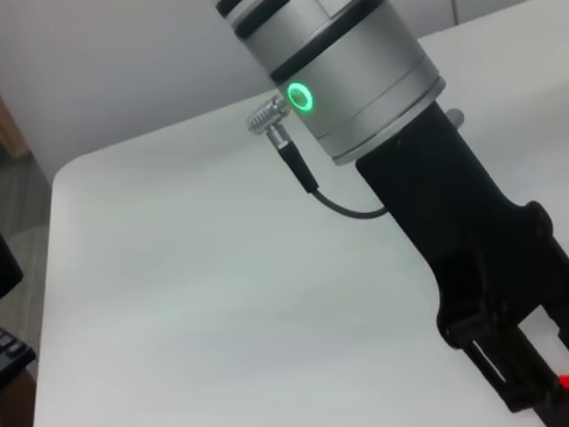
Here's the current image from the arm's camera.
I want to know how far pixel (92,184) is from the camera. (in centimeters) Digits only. 65.2
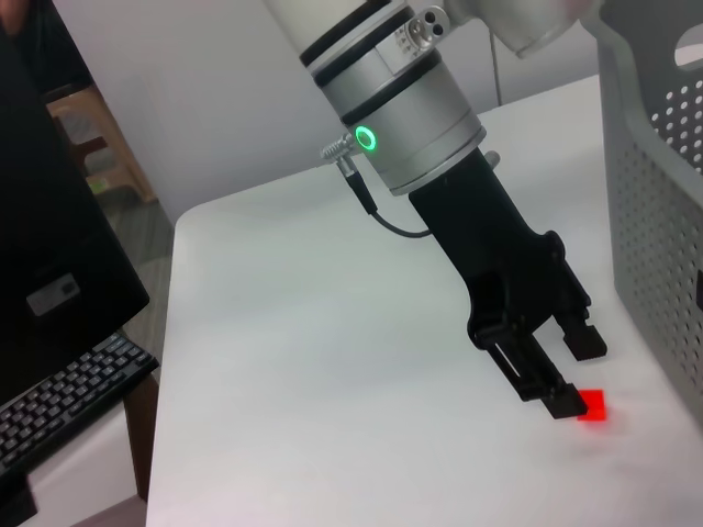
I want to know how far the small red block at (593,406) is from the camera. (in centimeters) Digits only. 37.5
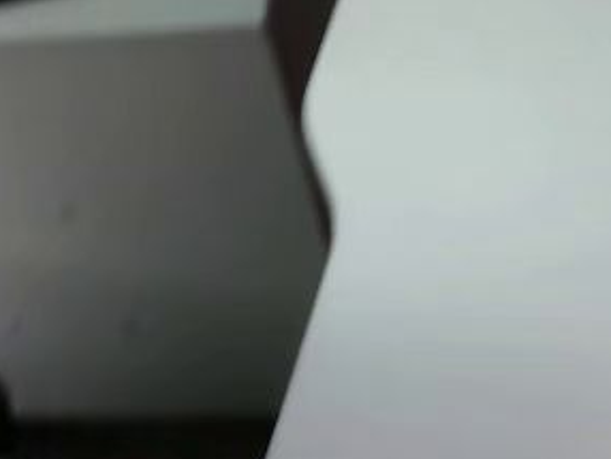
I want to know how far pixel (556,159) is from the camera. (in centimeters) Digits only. 38.1
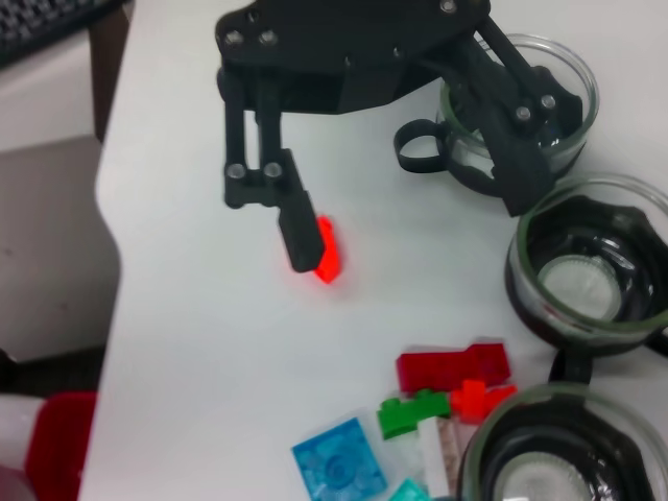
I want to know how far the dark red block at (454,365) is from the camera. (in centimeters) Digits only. 28.4
